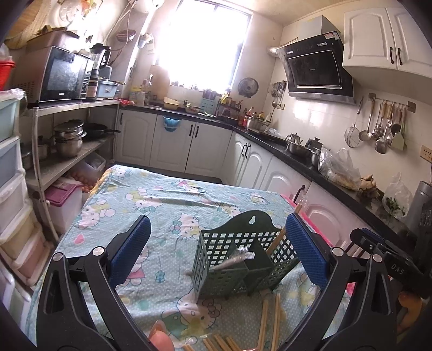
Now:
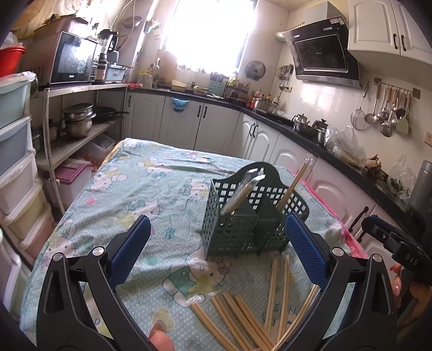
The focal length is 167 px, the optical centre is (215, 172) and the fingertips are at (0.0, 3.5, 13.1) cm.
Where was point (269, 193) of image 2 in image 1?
[260, 237]
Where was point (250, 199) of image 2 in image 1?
[241, 244]
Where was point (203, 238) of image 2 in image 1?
[193, 280]
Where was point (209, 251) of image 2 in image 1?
[199, 296]
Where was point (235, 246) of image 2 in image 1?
[226, 291]
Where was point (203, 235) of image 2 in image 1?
[194, 277]
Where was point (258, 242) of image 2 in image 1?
[249, 284]
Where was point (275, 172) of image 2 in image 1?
[267, 217]
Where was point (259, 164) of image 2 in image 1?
[251, 212]
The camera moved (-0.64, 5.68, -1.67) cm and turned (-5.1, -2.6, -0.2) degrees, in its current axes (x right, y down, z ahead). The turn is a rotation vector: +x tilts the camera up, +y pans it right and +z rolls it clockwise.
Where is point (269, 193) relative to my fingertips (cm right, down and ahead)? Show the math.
Same point in image 1: (260, 237)
Lens distortion: too large to triangulate
Estimated depth: about 31.5 cm
Right of the camera: about 10.5 cm
Down from the camera: about 4.1 cm
Offset = (right, down, depth) - fingertips = (10.5, 4.1, 31.5) - (0.0, 3.5, 13.1) = (10.5, 0.6, 18.4) cm
Between the fingers? no
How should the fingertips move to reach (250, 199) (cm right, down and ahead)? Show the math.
Same point in image 1: (241, 244)
Lens distortion: too large to triangulate
Estimated depth: about 31.4 cm
Right of the camera = (x - centre x) * depth / focal length = (250 - 215) * 31.4 / 167 = 6.6 cm
Down from the camera = (y - centre y) * depth / focal length = (199 - 172) * 31.4 / 167 = 5.1 cm
Offset = (right, down, depth) - fingertips = (6.6, 5.1, 31.4) - (0.0, 3.5, 13.1) = (6.6, 1.6, 18.3) cm
Between the fingers? no
